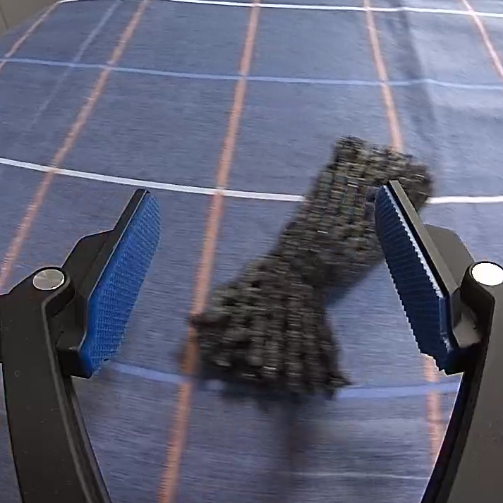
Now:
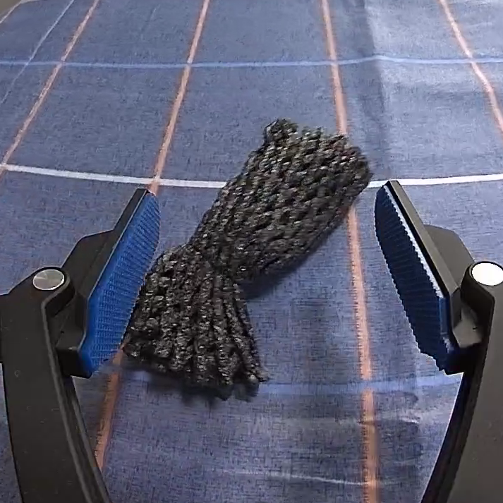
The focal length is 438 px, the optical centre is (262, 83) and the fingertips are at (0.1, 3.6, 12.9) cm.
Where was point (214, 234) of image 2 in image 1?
[299, 245]
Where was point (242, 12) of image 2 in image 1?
[291, 28]
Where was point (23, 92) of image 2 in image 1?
[70, 94]
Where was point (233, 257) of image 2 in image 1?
[320, 267]
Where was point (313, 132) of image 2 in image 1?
[380, 149]
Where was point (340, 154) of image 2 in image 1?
[407, 171]
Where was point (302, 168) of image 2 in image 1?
[375, 184]
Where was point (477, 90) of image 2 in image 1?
out of view
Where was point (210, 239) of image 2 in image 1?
[295, 250]
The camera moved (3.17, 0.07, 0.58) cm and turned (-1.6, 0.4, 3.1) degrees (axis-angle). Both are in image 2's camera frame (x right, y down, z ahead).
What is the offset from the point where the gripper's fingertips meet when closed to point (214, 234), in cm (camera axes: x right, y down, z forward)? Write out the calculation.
In image 1: (299, 245)
Lens distortion: small
Corrected for the turn = (299, 245) rotated by (1.6, -0.4, -3.1) degrees = (304, 229)
Shift in x = 304 - 214 = 90 px
Pixels from centre = 304 - 262 = 42 px
Depth = (focal length * move right - pixels from centre * move ahead) / shift = (438 * 3.17 - 42 * 0.58) / 90 = (1388.46 - 24.36) / 90 = 1364.1 / 90 = 15.2 cm
Right of the camera ~ -1.8 cm
Down from the camera ~ 5.5 cm
From the fingertips = (right, down, depth) - fingertips = (-1.8, 5.5, 15.2) - (0.1, 3.6, 12.9) = (-1.9, 1.9, 2.3) cm
Between the fingers? no
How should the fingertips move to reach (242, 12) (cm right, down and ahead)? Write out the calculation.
In image 1: (291, 28)
Lens distortion: small
Corrected for the turn = (291, 28) rotated by (1.6, -0.4, -3.1) degrees = (285, 14)
Shift in x = 285 - 242 = 43 px
Pixels from centre = 285 - 262 = 23 px
Depth = (focal length * move right - pixels from centre * move ahead) / shift = (438 * 3.17 - 23 * 0.58) / 43 = (1388.46 - 13.34) / 43 = 1375.12 / 43 = 32.0 cm
Right of the camera = (x - centre x) * depth / focal length = (242 - 262) * 32.0 / 438 = -1.5 cm
Down from the camera = (y - centre y) * depth / focal length = (12 - 83) * 32.0 / 438 = -5.2 cm
From the fingertips = (right, down, depth) - fingertips = (-1.5, -5.2, 32.0) - (0.1, 3.6, 12.9) = (-1.6, -8.8, 19.1) cm
Between the fingers? no
